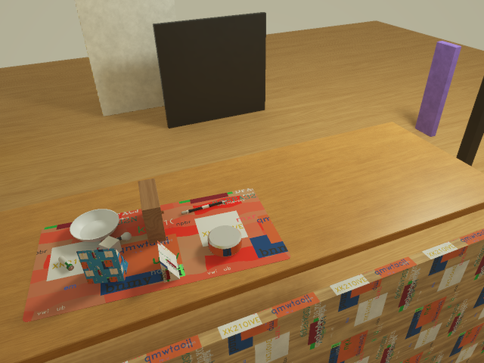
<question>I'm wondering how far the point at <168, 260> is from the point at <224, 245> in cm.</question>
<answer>around 13.6 centimeters</answer>
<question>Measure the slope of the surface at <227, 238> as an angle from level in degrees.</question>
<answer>around 0 degrees</answer>
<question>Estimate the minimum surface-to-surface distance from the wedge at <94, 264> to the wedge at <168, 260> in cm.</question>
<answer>around 7.8 centimeters</answer>
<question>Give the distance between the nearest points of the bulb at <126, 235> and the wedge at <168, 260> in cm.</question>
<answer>around 11.2 centimeters</answer>
